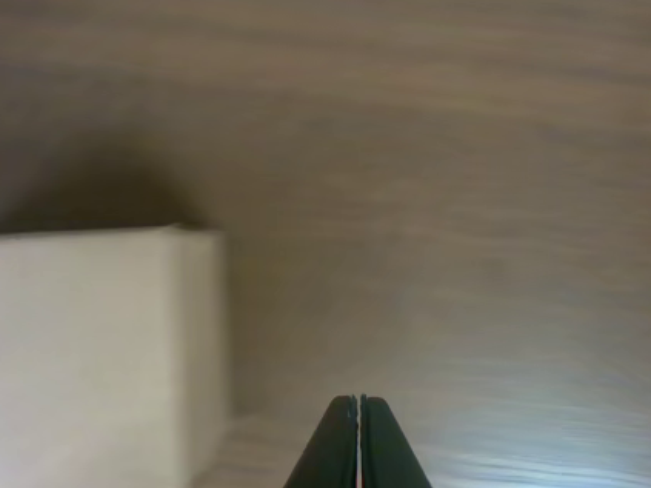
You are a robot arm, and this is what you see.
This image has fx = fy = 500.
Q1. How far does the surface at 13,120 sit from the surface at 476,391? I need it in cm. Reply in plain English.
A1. The surface at 13,120 lies at a distance from the surface at 476,391 of about 38.3 centimetres.

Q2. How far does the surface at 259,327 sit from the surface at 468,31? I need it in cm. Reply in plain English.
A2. The surface at 259,327 lies at a distance from the surface at 468,31 of about 26.1 centimetres.

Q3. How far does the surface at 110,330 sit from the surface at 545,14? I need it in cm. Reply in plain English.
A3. The surface at 110,330 lies at a distance from the surface at 545,14 of about 35.5 centimetres.

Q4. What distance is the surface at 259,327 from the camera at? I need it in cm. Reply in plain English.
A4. The distance from the camera to the surface at 259,327 is 35.6 centimetres.

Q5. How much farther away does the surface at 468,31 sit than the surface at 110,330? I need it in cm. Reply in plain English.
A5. From the camera, the surface at 468,31 is more distant than the surface at 110,330 by 9.6 centimetres.

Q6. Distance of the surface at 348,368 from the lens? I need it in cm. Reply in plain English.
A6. In this image, the depth of the surface at 348,368 is roughly 35.2 centimetres.

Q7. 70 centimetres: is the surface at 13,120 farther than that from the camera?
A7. No.

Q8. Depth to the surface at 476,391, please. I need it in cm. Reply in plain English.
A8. The surface at 476,391 sits 34.7 centimetres from the camera.

